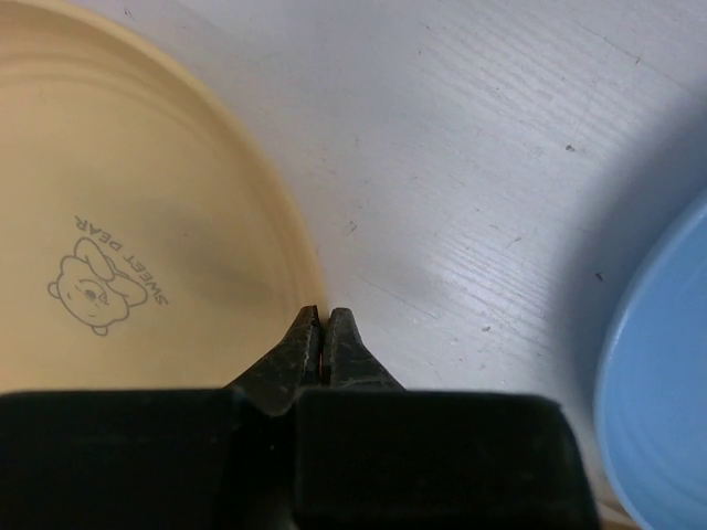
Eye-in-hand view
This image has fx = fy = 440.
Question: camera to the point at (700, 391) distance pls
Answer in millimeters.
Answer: 158 mm.

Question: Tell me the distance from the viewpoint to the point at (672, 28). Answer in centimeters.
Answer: 12.0 cm.

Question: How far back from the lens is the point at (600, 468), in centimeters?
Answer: 18.2 cm.

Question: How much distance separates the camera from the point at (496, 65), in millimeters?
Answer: 128 mm.

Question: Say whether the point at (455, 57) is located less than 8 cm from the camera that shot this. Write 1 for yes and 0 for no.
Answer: 0

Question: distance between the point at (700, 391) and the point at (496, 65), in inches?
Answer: 5.5 in.

